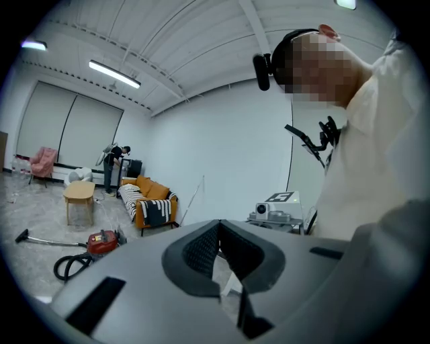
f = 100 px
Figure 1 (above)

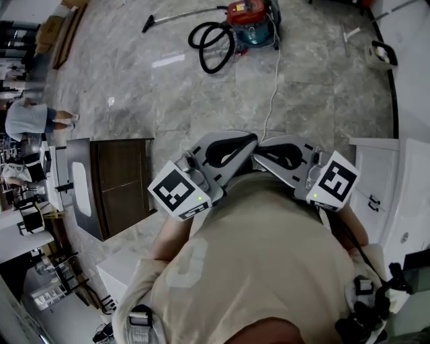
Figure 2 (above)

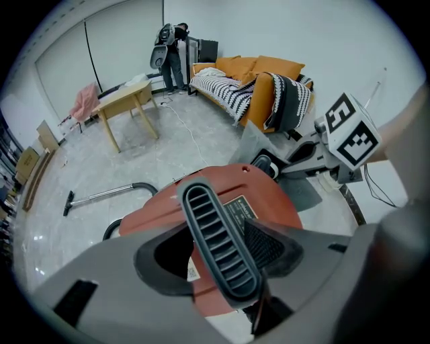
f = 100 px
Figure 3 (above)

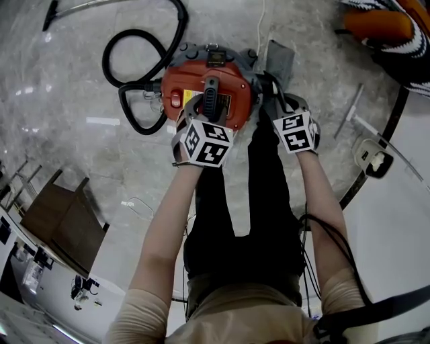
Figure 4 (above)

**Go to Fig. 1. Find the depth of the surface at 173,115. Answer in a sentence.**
The surface at 173,115 sits about 2.37 m away.

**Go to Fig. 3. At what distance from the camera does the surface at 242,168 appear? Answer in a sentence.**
That's 0.13 m.

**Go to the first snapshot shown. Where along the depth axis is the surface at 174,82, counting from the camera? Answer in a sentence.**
The depth is 1.70 m.

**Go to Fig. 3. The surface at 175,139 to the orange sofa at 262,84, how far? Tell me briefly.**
approx 0.78 m

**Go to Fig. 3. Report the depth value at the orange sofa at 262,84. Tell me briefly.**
Roughly 0.42 m.

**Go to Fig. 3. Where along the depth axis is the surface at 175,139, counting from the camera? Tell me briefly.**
Maybe 0.86 m.

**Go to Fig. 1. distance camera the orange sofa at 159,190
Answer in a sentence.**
Its depth is about 1.70 m.

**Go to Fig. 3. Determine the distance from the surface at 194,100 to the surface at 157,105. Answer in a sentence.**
It's about 0.63 m.

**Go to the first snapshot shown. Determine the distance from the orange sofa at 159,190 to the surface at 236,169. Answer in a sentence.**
The distance is about 1.44 m.

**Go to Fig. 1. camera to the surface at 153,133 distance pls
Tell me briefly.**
Depth: 2.87 m.

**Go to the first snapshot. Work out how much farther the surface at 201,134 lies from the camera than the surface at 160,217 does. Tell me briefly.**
Roughly 0.34 m farther from the camera.

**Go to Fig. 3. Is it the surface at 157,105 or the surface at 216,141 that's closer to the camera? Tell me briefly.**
The surface at 216,141, it seems.

